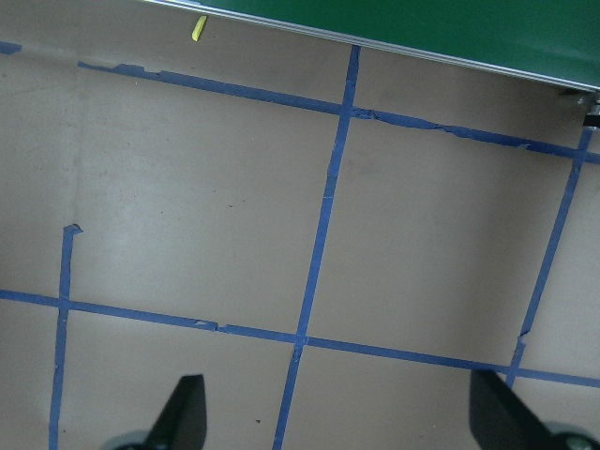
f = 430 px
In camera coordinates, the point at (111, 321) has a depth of 45 cm.
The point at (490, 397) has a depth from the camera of 13 cm.
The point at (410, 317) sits 46 cm from the camera.
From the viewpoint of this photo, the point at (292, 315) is 46 cm away.
